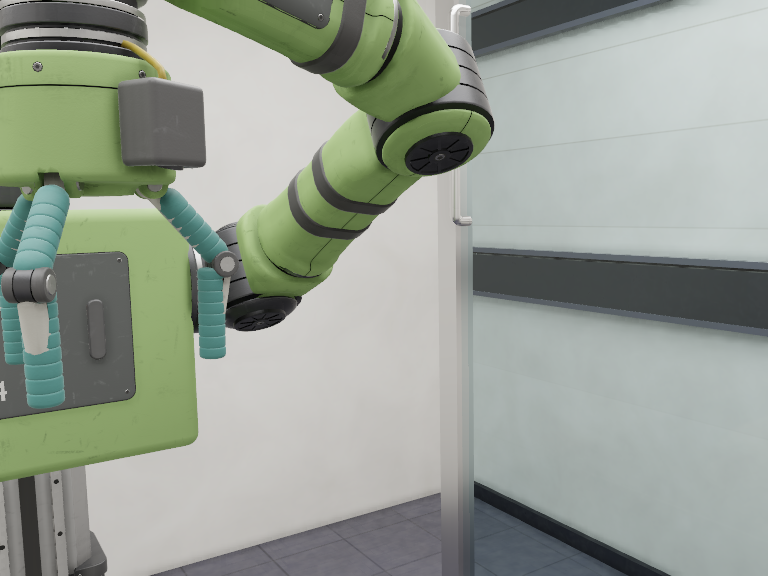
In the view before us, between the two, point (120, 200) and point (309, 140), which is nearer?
point (120, 200)

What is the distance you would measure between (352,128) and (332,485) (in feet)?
8.260

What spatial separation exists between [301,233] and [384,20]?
246mm

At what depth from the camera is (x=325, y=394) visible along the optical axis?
2.839 metres

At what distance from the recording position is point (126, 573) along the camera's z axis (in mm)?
2471

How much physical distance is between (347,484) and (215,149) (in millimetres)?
1442

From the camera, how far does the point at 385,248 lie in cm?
293.5

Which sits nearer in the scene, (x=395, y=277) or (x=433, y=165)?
(x=433, y=165)

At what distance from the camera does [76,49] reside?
300mm

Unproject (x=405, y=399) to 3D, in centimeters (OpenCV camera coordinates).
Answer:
(9.3, 48.1, 305.4)

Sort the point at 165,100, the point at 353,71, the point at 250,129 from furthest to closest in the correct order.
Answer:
the point at 250,129
the point at 353,71
the point at 165,100

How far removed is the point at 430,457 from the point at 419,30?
287.5cm

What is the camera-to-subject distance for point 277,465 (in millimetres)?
2751

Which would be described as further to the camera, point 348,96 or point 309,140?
point 309,140

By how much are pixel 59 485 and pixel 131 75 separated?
2.030 feet

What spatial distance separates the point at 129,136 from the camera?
0.977 feet

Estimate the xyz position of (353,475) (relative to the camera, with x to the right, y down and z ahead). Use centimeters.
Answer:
(-12.7, 78.0, 294.3)

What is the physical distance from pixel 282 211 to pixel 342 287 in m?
2.210

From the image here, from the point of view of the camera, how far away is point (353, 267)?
9.385 ft

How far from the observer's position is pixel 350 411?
114.54 inches

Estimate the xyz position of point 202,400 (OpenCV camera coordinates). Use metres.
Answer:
(-0.658, 0.408, 2.567)

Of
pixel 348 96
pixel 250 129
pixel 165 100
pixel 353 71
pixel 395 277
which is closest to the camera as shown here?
pixel 165 100

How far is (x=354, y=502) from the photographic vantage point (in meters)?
2.957
